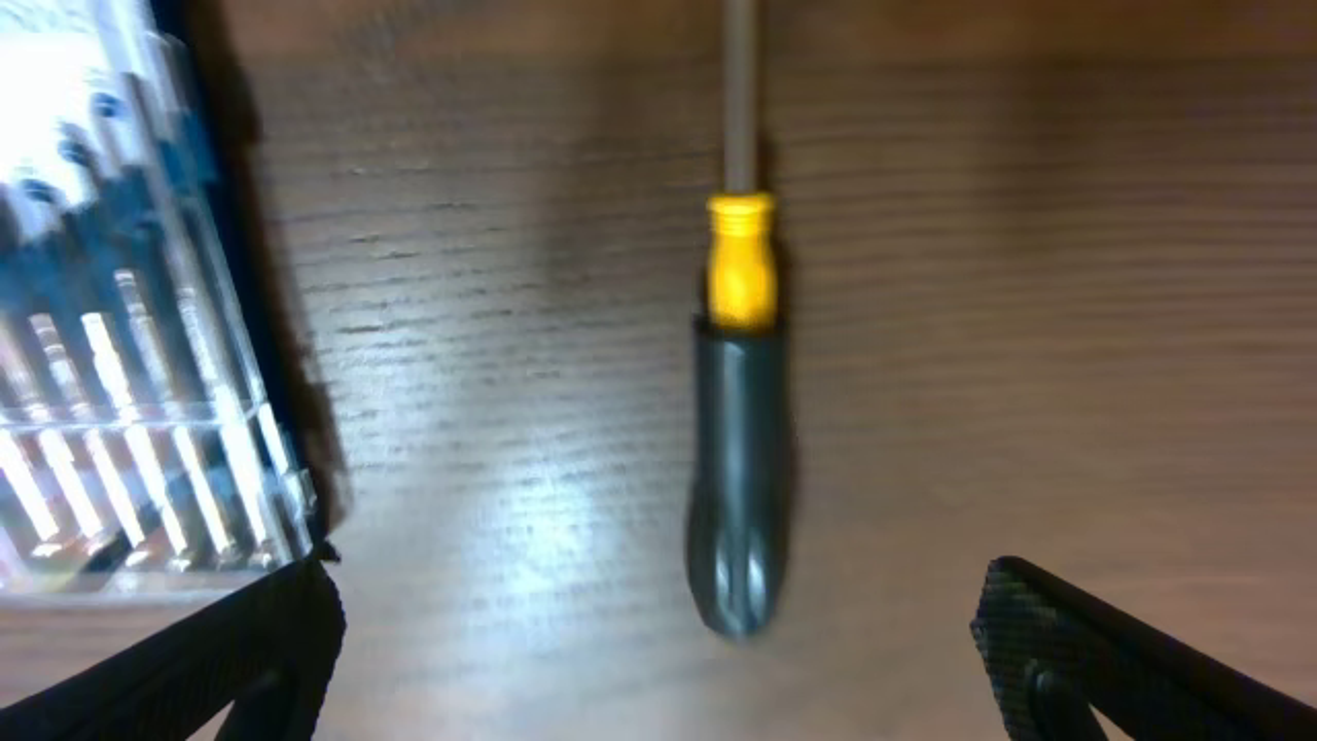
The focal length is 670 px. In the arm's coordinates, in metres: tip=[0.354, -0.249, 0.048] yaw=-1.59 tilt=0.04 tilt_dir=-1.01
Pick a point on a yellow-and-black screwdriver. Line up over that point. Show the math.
Yellow-and-black screwdriver: at (739, 453)
Going straight down, the gripper lands at: (645, 420)
Offset right in the image ≈ 0.019 m
Offset up in the image ≈ 0.000 m
Image right, in the arm's axes = (cos(yaw), sin(yaw)) = (cos(-1.59), sin(-1.59)) = (-0.019, -1.000)
Image up, in the arm's axes = (-sin(yaw), cos(yaw)) = (1.000, -0.019)
Move = offset right × image right + offset up × image up = 0.019 × (-0.019, -1.000) + 0.000 × (1.000, -0.019) = (0.000, -0.019) m
New position = tip + move = (0.354, -0.249) + (0.000, -0.019) = (0.354, -0.268) m
Length of the move = √(0.000² + (-0.019)²) = 0.019 m
Already lined up (within 0.02 m)? 0.019 < 0.02, so yes
